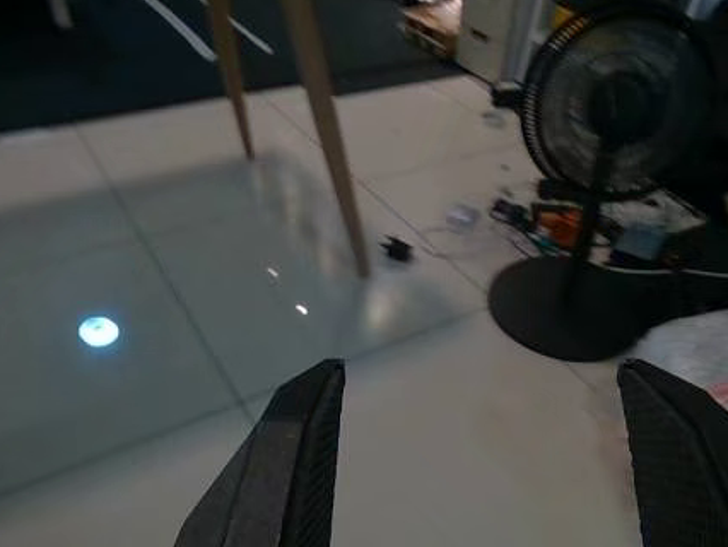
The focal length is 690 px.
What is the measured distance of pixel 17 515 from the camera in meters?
0.94

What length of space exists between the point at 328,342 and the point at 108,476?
417 mm

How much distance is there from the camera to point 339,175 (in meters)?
1.27

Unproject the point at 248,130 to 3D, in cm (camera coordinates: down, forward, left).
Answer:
(-34.2, 169.5, 27.6)

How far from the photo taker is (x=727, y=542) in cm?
7.0

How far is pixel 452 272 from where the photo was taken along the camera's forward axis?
141.7cm

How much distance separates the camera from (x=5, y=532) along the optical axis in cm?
92.3

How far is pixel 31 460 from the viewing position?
3.321 feet

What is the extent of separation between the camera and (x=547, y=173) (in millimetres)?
1150

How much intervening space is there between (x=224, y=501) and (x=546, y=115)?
3.684 feet

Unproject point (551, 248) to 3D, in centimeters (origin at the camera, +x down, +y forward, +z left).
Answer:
(-5.3, 147.8, -40.3)

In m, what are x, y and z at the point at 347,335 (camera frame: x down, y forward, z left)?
(0.113, 1.252, 0.029)

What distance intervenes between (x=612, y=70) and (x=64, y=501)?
101.7 cm

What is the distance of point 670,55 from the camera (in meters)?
1.02

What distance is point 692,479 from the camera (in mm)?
79
